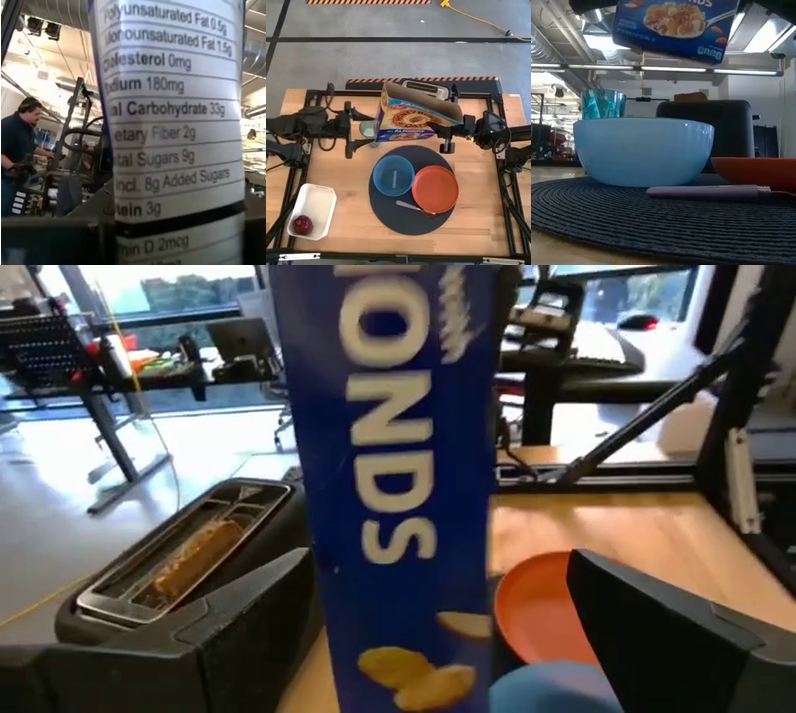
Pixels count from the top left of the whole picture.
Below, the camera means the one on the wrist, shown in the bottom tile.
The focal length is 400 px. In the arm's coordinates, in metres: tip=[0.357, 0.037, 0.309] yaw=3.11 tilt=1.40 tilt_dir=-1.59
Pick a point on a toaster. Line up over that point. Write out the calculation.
Toaster: at (174, 590)
Spot straight below the gripper: (438, 562)
Error right in the image ≈ -0.202 m
Error up in the image ≈ 0.147 m, after correcting for the viewing angle (in raw pixels, the point is below the landing spot)
Image right, in the arm's axes = (cos(yaw), sin(yaw)) = (cos(3.11), sin(3.11)) = (-1.000, 0.032)
Image up, in the arm's axes = (-sin(yaw), cos(yaw)) = (-0.032, -1.000)
Move = error right · image right + error up · image up = -0.202 · (-1.000, 0.032) + 0.147 · (-0.032, -1.000) = (0.197, -0.153) m
Target = tip + move = (0.357, 0.037) + (0.197, -0.153) = (0.554, -0.116) m
Distance to move = √(0.197² + (-0.153)²) = 0.249 m
Lined up before the move (within 0.02 m)? 0.249 ≥ 0.02, so no
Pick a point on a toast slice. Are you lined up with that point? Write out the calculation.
Toast slice: at (187, 554)
Spot straight below the gripper: (438, 562)
Error right in the image ≈ -0.196 m
Error up in the image ≈ 0.170 m
Image right, in the arm's axes = (cos(yaw), sin(yaw)) = (cos(3.11), sin(3.11)) = (-1.000, 0.032)
Image up, in the arm's axes = (-sin(yaw), cos(yaw)) = (-0.032, -1.000)
Move = error right · image right + error up · image up = -0.196 · (-1.000, 0.032) + 0.170 · (-0.032, -1.000) = (0.191, -0.176) m
Target = tip + move = (0.357, 0.037) + (0.191, -0.176) = (0.548, -0.139) m
Distance to move = √(0.191² + (-0.176)²) = 0.260 m
Lined up (within 0.02 m)? 0.260 ≥ 0.02, so no
